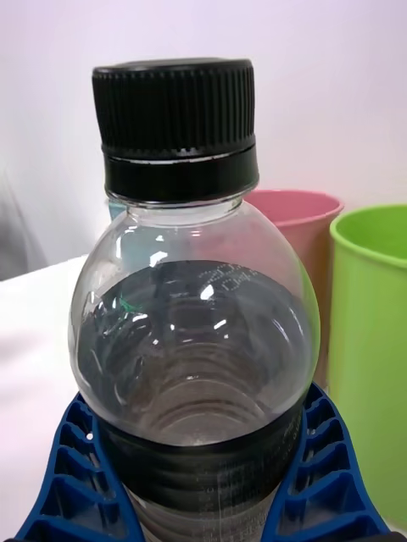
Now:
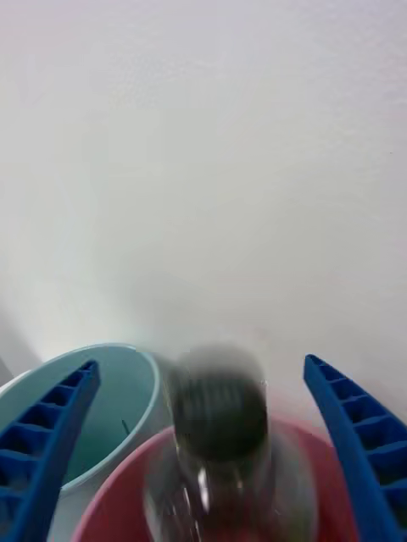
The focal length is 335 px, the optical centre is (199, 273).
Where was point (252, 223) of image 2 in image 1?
[293, 77]
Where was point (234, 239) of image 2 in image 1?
[282, 89]
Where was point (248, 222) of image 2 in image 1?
[291, 77]
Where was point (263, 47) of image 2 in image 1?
out of view
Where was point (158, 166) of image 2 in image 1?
[247, 51]
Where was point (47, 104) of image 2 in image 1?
[181, 17]
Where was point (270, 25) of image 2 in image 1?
out of view
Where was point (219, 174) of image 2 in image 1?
[280, 51]
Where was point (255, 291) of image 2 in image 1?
[288, 121]
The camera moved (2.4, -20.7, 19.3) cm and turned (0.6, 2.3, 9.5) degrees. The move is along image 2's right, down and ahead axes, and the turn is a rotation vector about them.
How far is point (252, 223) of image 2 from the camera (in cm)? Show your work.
Same point in image 1: (293, 77)
Lens distortion: small
Without the rotation = (293, 77) rotated by (-0.6, -2.3, -9.5) degrees = (245, 72)
Shift in y = 72 - 223 = -151 px
Pixels from centre = 72 - 273 = -201 px
Depth = (focal length × move down - pixels from centre × move ahead) / shift = (335 × (-20.7) - (-201) × 19.3) / (-151) = (-6934.5 - (-3879.3)) / (-151) = -3055.2 / (-151) = 20.2 cm
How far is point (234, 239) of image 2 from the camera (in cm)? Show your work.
Same point in image 1: (282, 89)
Lens distortion: small
Without the rotation = (282, 89) rotated by (-0.6, -2.3, -9.5) degrees = (237, 85)
Shift in y = 85 - 239 = -154 px
Pixels from centre = 85 - 273 = -188 px
Depth = (focal length × move down - pixels from centre × move ahead) / shift = (335 × (-20.7) - (-188) × 19.3) / (-154) = (-6934.5 - (-3628.4)) / (-154) = -3306.1 / (-154) = 21.5 cm
